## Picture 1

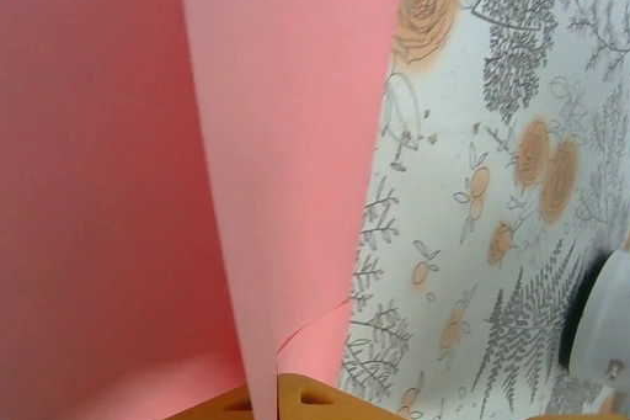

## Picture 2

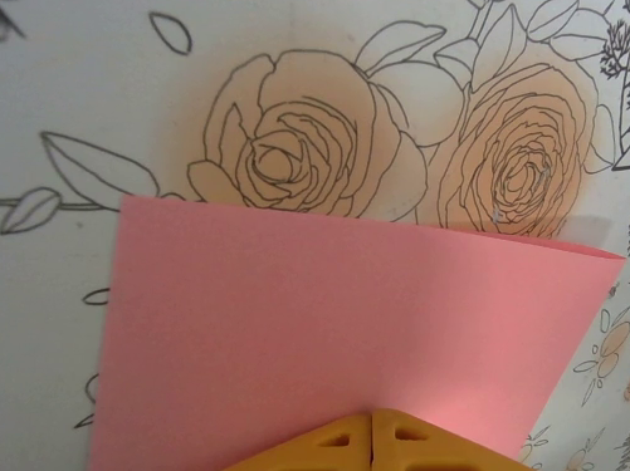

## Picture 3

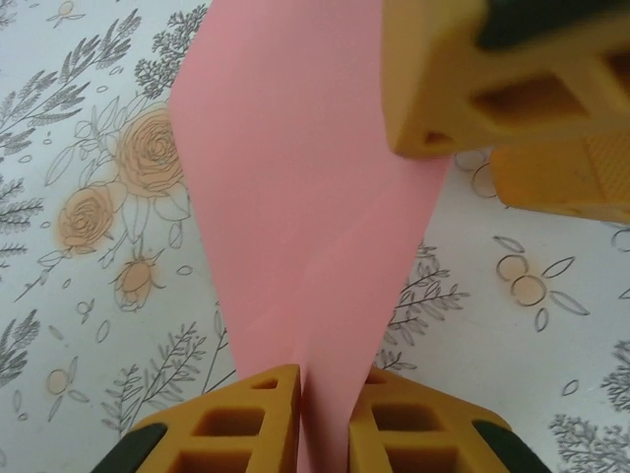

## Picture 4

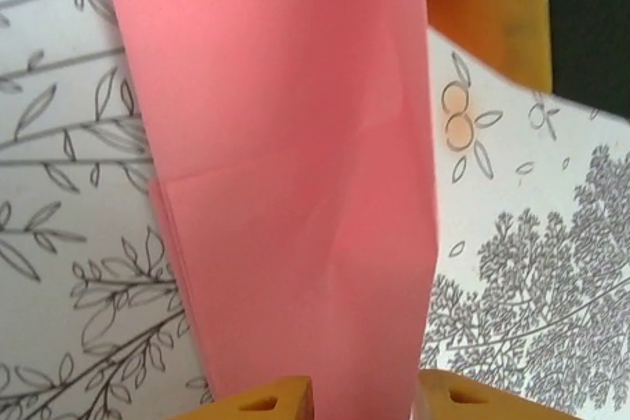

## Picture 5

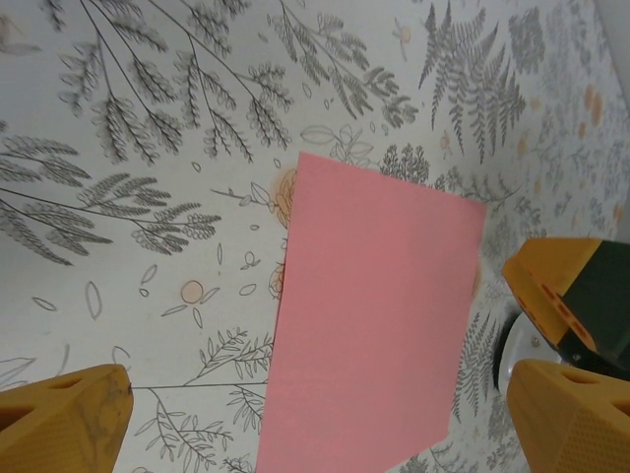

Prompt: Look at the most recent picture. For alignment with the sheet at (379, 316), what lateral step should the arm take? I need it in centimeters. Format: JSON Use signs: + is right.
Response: {"right_cm": 3.8}

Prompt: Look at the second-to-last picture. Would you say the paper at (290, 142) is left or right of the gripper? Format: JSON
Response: {"result": "left"}

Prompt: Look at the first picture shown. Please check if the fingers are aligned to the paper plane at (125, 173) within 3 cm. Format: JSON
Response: {"result": false}

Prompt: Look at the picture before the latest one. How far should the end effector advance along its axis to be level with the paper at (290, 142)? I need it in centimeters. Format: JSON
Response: {"result_cm": 2.5}

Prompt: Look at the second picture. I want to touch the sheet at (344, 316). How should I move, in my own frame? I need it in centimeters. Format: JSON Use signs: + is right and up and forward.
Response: {"right_cm": -0.5, "up_cm": 3.1, "forward_cm": -0.6}

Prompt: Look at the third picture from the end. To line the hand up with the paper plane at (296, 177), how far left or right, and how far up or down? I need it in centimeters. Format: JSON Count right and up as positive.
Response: {"right_cm": -0.7, "up_cm": 3.7}

